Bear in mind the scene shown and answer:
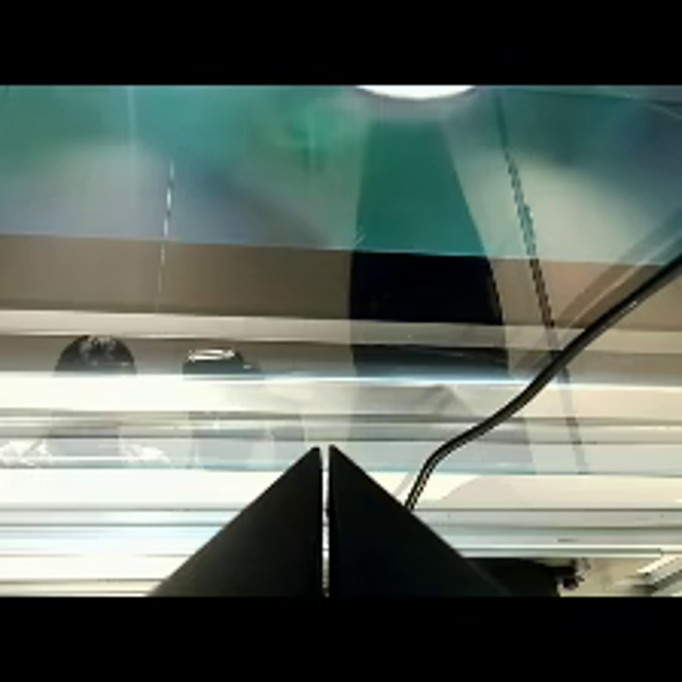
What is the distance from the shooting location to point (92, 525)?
1.501 ft

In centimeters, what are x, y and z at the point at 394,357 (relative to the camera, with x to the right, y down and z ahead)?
(5.7, -1.2, 40.5)

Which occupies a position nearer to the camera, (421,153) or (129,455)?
(421,153)

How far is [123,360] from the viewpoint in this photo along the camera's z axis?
0.396m

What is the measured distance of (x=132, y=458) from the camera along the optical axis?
423 millimetres

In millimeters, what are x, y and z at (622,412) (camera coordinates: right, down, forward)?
(193, 20, 413)

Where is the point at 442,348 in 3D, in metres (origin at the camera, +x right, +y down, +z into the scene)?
(0.085, -0.018, 0.405)

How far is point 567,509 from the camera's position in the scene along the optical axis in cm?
45.0

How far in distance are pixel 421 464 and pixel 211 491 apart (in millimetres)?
132

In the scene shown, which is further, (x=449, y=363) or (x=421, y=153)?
(x=449, y=363)

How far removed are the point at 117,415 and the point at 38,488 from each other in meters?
0.078

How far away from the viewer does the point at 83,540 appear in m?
0.462

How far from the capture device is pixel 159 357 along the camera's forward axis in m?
0.396

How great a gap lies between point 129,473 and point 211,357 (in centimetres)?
9.3

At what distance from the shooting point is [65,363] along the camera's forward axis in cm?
39.3

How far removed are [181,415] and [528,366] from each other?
0.205m

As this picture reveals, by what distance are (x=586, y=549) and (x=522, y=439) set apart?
0.389ft

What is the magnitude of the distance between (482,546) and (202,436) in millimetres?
212

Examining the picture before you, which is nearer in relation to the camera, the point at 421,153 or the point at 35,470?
the point at 421,153

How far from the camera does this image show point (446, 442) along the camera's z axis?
409mm

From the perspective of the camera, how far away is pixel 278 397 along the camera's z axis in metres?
0.406
